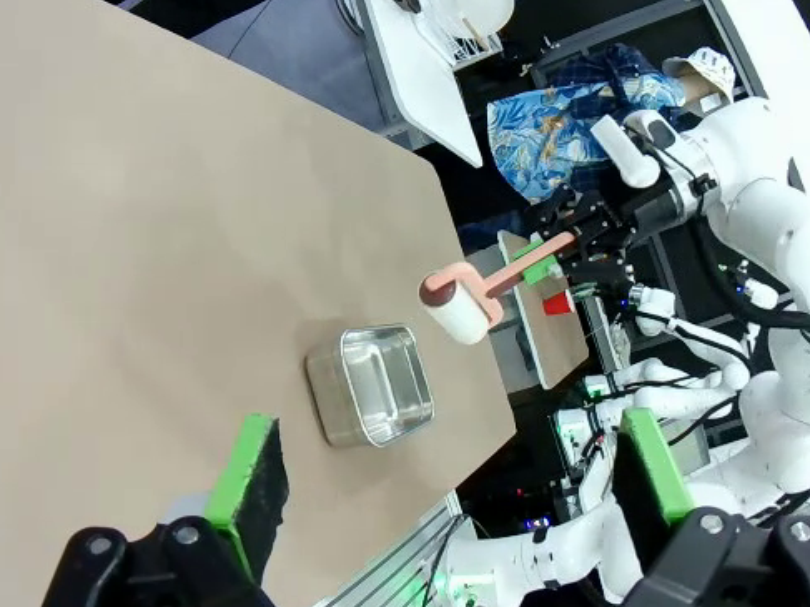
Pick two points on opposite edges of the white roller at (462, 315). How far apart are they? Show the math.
Real size ≈ 4.4 cm
Opposite edges: (444, 330), (477, 304)
Size in pixels = √((477 - 444)² + (330 - 304)²) = 42 px
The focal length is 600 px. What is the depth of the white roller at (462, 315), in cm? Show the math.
Depth = focal length × real size / size in pixels = 600 × 4.4 / 42 = 62.9 cm
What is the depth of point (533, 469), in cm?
199.8
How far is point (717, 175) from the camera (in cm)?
59.3
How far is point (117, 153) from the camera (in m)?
0.46
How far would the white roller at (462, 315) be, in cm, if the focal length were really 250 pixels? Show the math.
Depth = focal length × real size / size in pixels = 250 × 4.4 / 42 = 26.2 cm
